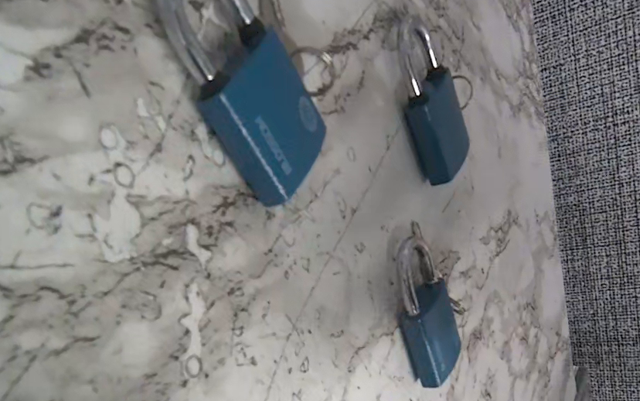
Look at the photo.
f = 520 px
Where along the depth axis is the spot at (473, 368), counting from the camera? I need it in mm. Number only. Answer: 296
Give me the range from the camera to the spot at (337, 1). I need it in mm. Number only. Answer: 226
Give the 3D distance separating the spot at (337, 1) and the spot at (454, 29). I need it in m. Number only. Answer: 0.141
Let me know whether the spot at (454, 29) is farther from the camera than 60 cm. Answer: No.
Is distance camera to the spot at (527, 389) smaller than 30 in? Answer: Yes.
